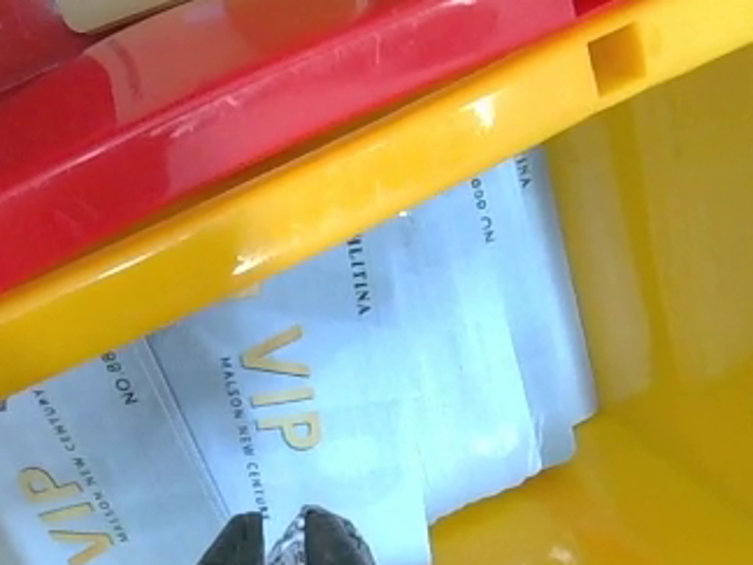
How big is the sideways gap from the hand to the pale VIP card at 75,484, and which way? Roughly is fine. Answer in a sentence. Laterally, the pale VIP card at 75,484 lies away from the gripper tips by 4 cm left.
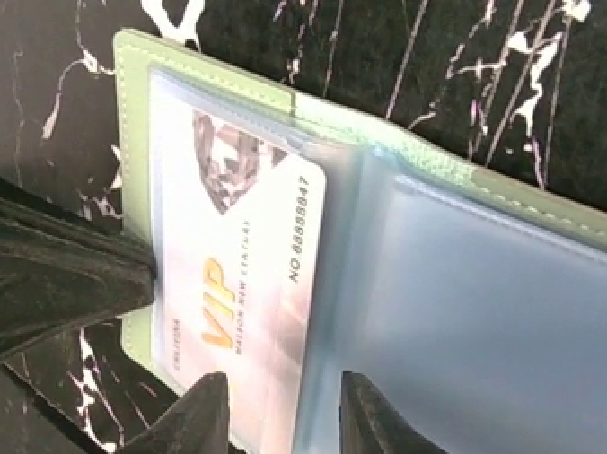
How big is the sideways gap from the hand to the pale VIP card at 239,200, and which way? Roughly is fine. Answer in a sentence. Laterally, the pale VIP card at 239,200 lies away from the gripper tips by 1 cm left.
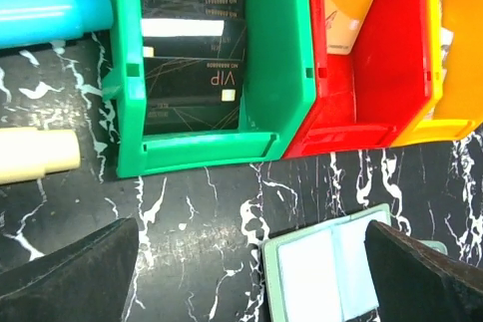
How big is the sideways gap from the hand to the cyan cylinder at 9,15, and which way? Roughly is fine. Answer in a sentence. Laterally, the cyan cylinder at 9,15 lies away from the gripper tips by 13 cm left.
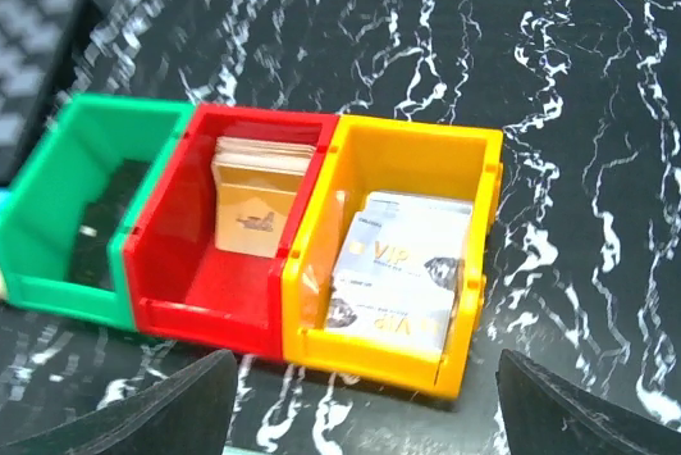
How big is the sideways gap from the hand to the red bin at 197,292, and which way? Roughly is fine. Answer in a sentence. Laterally, the red bin at 197,292 lies away from the gripper tips by 14 cm left.
